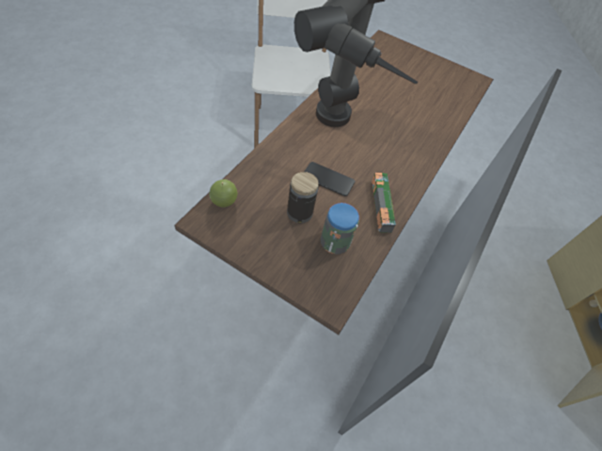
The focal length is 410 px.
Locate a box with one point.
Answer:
(383, 203)

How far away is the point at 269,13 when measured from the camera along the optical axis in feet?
7.399

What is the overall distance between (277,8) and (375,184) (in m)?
1.489

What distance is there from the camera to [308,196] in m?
1.077

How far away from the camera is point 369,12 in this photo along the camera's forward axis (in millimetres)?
1105

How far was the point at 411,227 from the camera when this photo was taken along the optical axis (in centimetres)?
234.8

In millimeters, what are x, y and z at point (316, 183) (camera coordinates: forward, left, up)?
(1080, -41, 110)

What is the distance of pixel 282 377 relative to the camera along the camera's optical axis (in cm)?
181.5

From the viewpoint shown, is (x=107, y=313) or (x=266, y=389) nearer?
(x=266, y=389)

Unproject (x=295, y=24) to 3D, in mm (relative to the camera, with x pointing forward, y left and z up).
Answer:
(1026, 13, 504)

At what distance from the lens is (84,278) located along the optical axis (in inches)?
77.98

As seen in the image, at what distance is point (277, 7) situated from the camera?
7.302 feet

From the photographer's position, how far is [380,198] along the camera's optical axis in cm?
120.4

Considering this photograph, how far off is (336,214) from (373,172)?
0.342 meters

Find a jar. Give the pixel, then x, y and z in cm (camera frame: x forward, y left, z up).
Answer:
(340, 228), at (103.0, -9.8, -0.8)

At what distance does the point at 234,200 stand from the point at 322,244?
0.277 metres

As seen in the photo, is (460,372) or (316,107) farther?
(460,372)

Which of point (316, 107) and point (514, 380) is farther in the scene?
point (514, 380)

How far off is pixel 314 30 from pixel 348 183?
0.462 m

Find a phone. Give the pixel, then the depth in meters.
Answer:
(330, 178), 1.274 meters
